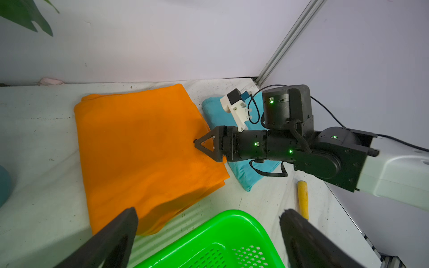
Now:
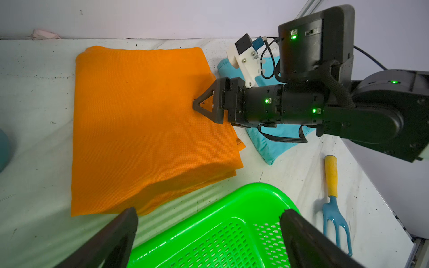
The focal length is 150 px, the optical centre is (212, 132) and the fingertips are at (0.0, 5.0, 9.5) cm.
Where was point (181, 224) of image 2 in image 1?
[165, 249]
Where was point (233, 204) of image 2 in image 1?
[211, 229]
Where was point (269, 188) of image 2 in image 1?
[245, 216]
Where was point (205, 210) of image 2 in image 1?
[187, 236]
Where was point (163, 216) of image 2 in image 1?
[149, 245]
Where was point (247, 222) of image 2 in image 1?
[227, 248]
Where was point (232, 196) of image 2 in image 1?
[211, 222]
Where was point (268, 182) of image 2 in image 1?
[246, 208]
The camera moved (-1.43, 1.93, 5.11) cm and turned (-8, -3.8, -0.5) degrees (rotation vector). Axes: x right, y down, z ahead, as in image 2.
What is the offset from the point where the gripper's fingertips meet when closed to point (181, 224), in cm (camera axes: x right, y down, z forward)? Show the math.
Match in image 1: (165, 249)
Lens distortion: small
Corrected for the turn = (165, 249) rotated by (8, 3.8, 0.5) degrees = (179, 217)
Disparity in y = 217 - 224 = -7 px, too small to triangulate
Depth ≈ 16.0 cm
Right of the camera ≈ -3.2 cm
Down from the camera ≈ 9.2 cm
From the fingertips = (right, down, depth) - fingertips = (-3.2, 9.2, 16.0) - (0.0, 5.0, 9.5) = (-3.2, 4.2, 6.5) cm
Between the fingers? no
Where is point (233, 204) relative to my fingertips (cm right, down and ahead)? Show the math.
Match in image 1: (211, 229)
Lens distortion: small
Corrected for the turn = (211, 229) rotated by (8, 3.8, 0.5) degrees = (220, 202)
Disparity in x = 220 - 233 = -13 px
Pixels from centre = 220 - 212 = 8 px
Depth = (focal length * move right - pixels from centre * move ahead) / disparity = (150 * (-1.43) - 8 * 5.11) / (-13) = (-214.5 - 40.88) / (-13) = -255.38 / (-13) = 19.6 cm
Right of the camera ≈ 2.8 cm
Down from the camera ≈ 8.9 cm
From the fingertips = (right, down, depth) - fingertips = (2.8, 8.9, 19.6) - (0.0, 5.0, 9.5) = (2.8, 3.9, 10.1) cm
Between the fingers? no
